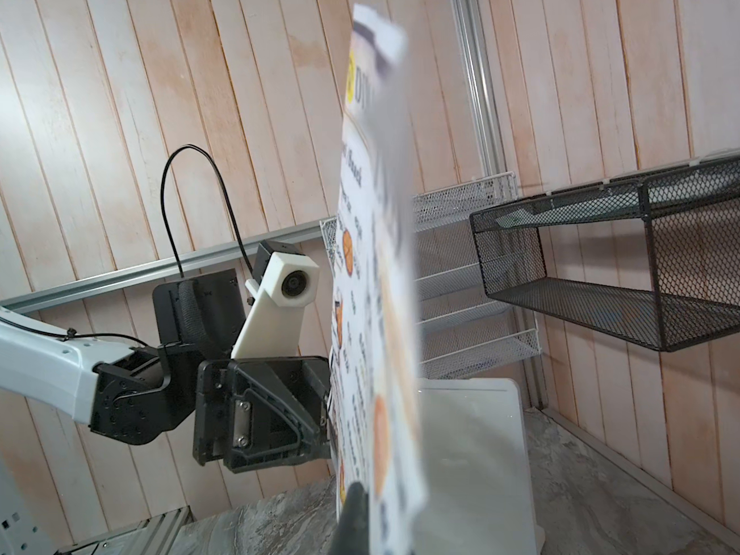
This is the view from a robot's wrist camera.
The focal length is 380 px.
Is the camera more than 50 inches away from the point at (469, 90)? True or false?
False.
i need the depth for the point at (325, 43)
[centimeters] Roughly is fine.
70 centimeters.
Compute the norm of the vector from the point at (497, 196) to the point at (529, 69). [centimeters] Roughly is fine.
Around 19 centimeters.
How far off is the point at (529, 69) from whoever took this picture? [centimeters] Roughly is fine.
60 centimeters or so.
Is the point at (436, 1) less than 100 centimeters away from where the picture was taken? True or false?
True.
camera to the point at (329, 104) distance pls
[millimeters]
The depth is 707 millimeters.
